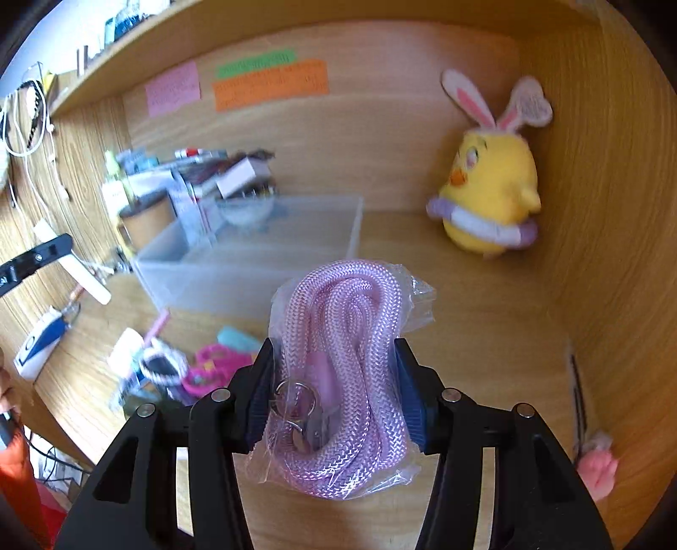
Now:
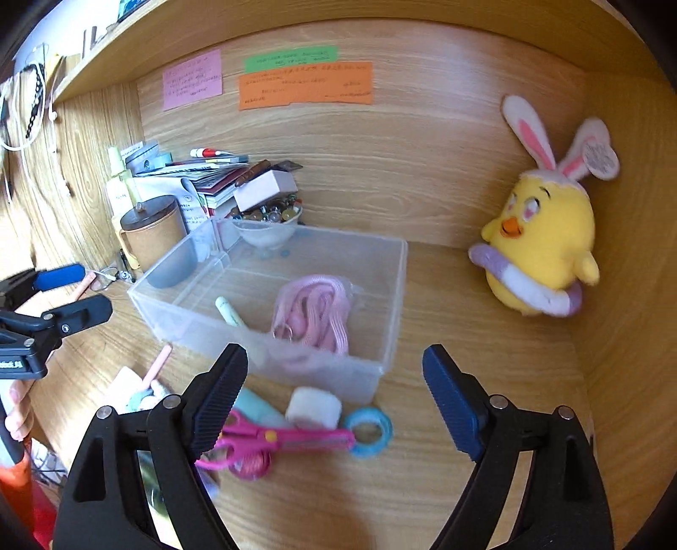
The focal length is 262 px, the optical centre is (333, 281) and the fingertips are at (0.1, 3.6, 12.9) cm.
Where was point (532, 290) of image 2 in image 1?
[479, 224]
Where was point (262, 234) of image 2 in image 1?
[243, 214]
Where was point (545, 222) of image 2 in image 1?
[485, 167]
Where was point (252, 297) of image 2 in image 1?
[240, 267]
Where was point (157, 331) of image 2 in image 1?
[156, 300]
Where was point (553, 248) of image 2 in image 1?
[495, 187]
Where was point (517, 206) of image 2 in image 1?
[460, 159]
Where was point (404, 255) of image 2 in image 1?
[361, 208]
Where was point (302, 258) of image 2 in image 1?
[279, 231]
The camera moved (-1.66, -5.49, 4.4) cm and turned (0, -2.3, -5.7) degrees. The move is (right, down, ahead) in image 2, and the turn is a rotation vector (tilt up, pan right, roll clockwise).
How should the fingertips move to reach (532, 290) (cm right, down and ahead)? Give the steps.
Match in image 1: (479, 224)
Lens distortion: too large to triangulate
Estimated depth ≈ 20.4 cm
Right of the camera ≈ 19.7 cm
Down from the camera ≈ 0.9 cm
From the fingertips = (right, down, depth) − fingertips = (19.7, 0.9, 20.4) − (0.1, 3.6, 12.9) = (19.6, -2.7, 7.5) cm
Between the fingers? no
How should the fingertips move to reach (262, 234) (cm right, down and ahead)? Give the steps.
Match in image 1: (243, 214)
Lens distortion: too large to triangulate
Estimated depth ≈ 32.0 cm
Right of the camera ≈ -9.0 cm
Down from the camera ≈ -5.9 cm
From the fingertips = (right, down, depth) − fingertips = (-9.0, -5.9, 32.0) − (0.1, 3.6, 12.9) = (-9.1, -9.5, 19.1) cm
Between the fingers? no
